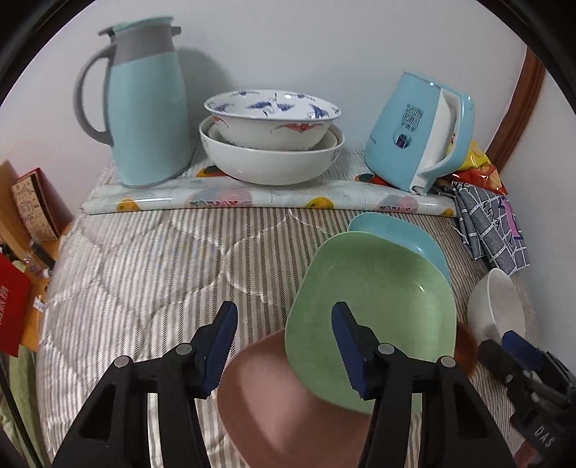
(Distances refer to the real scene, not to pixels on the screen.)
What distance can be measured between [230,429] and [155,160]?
309 mm

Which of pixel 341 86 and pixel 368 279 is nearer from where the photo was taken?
pixel 368 279

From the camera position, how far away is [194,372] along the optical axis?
67mm

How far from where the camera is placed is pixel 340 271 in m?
0.182

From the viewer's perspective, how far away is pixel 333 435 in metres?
0.133

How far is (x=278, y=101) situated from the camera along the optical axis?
306 mm

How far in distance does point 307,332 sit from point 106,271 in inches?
8.78

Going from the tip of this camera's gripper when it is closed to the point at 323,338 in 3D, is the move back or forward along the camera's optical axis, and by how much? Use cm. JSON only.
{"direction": "forward", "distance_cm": 2.7}

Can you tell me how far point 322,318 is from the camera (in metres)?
0.164

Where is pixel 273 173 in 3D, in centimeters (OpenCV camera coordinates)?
(-1.3, -8.4, 23.3)

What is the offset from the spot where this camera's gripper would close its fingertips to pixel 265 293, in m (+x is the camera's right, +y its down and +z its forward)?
(-0.018, 0.006, 0.078)

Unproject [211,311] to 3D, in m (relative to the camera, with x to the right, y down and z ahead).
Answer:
(-0.067, 0.056, 0.190)

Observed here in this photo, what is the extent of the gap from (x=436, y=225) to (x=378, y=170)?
13.8 cm

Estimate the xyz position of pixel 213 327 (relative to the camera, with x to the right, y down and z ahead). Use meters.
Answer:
(-0.031, 0.034, 0.090)

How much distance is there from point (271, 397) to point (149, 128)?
0.316 meters

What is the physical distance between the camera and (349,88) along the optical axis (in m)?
0.313

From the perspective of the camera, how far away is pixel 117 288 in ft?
0.601

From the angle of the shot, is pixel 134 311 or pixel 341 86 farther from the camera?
pixel 341 86

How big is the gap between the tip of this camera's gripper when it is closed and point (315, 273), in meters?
0.049

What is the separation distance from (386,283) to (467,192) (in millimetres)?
273

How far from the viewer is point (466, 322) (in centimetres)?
21.1

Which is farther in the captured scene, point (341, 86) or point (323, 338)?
point (341, 86)

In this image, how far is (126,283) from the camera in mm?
188

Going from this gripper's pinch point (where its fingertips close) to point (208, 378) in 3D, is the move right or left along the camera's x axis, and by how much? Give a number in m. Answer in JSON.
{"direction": "left", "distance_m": 0.027}

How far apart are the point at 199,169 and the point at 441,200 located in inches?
15.73

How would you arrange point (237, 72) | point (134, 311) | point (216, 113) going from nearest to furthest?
point (134, 311) → point (216, 113) → point (237, 72)

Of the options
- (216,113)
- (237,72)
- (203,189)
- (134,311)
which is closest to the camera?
(134,311)
